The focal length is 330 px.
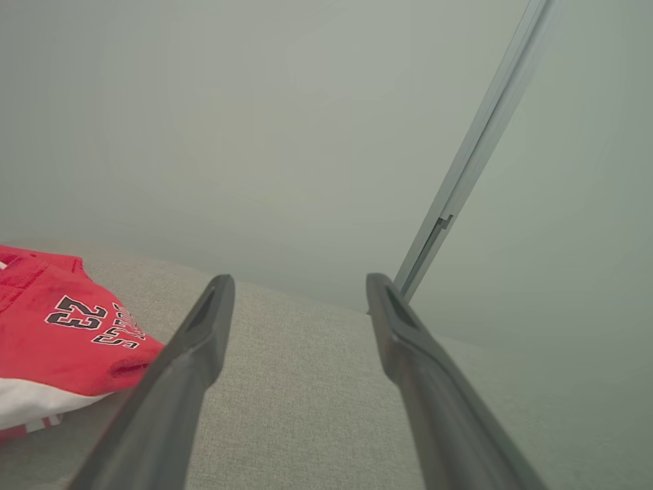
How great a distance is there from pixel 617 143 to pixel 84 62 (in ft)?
3.44

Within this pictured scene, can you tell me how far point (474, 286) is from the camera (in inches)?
32.10

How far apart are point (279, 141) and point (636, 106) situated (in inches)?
28.26

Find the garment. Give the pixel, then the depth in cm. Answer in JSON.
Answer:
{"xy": [9, 341], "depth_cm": 16.1}

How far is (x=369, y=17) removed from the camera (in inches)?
23.15

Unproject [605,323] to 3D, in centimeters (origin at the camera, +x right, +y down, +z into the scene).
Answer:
(72.6, 20.5, 87.5)

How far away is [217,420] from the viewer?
239 mm

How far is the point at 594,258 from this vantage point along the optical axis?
0.80 m

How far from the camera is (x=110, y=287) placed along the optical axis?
0.34 metres

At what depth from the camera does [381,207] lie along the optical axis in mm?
715

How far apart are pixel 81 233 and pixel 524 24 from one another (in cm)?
95.6

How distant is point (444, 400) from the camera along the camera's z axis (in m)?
0.06

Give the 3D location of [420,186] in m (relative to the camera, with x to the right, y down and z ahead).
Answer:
(0.193, -0.121, 0.705)

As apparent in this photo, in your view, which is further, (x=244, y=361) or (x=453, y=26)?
(x=453, y=26)

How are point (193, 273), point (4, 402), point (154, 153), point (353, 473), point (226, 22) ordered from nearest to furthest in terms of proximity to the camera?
point (4, 402) < point (353, 473) < point (193, 273) < point (226, 22) < point (154, 153)

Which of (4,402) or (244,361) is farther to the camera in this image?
(244,361)

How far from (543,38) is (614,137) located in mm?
261

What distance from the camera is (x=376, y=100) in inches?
25.12
